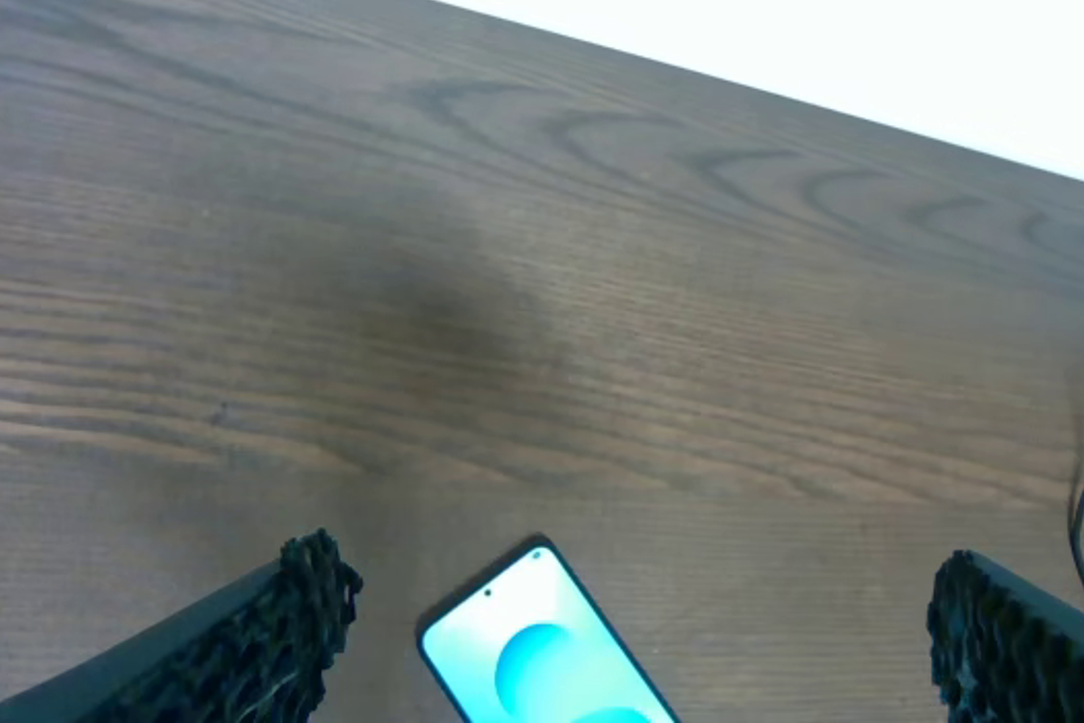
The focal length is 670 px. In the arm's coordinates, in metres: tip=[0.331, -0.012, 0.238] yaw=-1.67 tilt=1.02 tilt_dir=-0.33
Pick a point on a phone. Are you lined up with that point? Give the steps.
Phone: at (532, 662)
Going straight down, the gripper lands at: (446, 683)
Offset right in the picture ≈ 0.037 m
Offset up in the picture ≈ 0.011 m
Picture right, in the arm's axes = (cos(yaw), sin(yaw)) = (cos(-1.67), sin(-1.67)) = (-0.099, -0.995)
Picture up, in the arm's axes = (-sin(yaw), cos(yaw)) = (0.995, -0.099)
Move = offset right × picture right + offset up × picture up = 0.037 × (-0.099, -0.995) + 0.011 × (0.995, -0.099) = (0.007, -0.038) m
New position = tip + move = (0.331, -0.012) + (0.007, -0.038) = (0.338, -0.050) m
Distance to move = √(0.007² + (-0.038)²) = 0.039 m
Lined up (within 0.02 m)? 0.039 ≥ 0.02, so no
